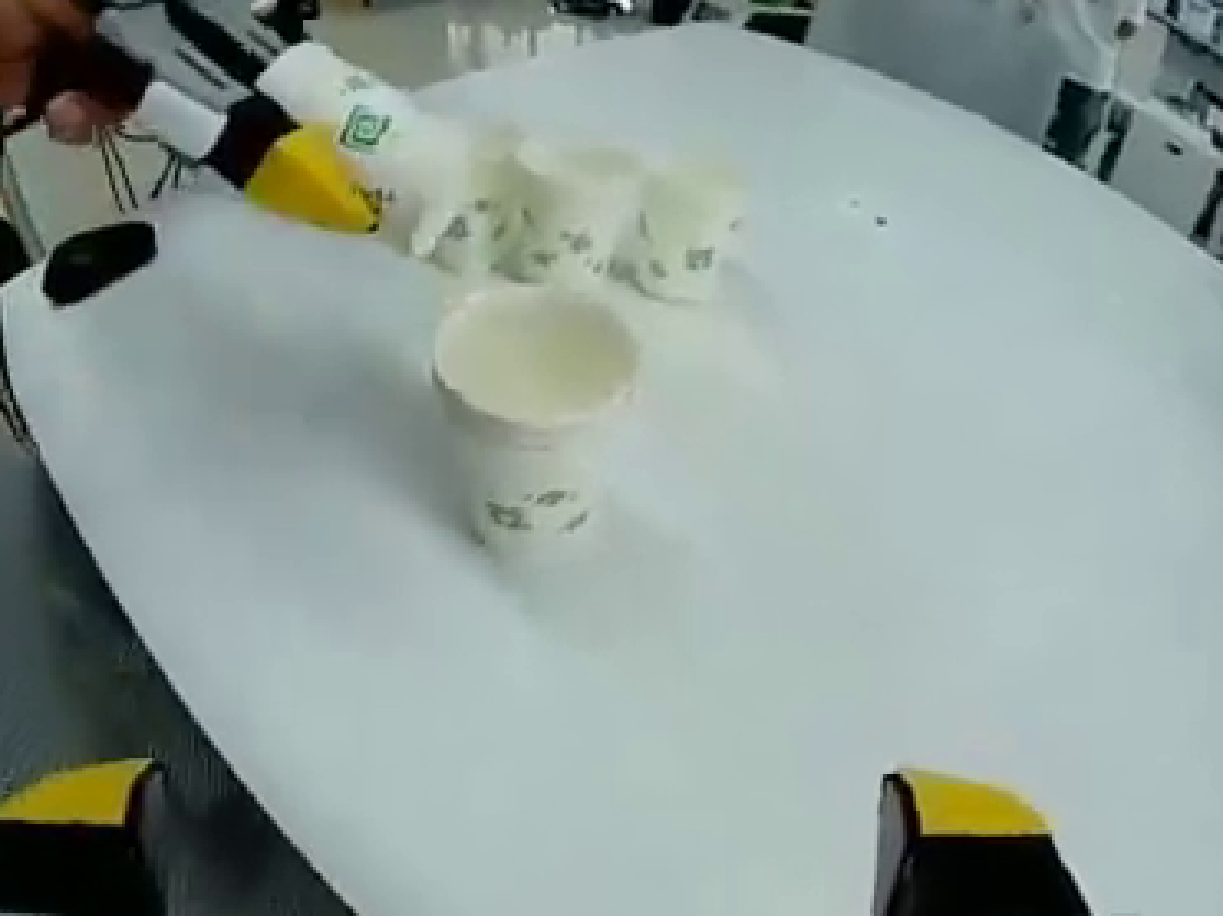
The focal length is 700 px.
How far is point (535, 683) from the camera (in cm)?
25.6
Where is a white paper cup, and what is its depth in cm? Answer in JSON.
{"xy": [532, 364], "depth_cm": 24.0}
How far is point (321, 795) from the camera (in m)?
0.222
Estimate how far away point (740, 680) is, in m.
0.255
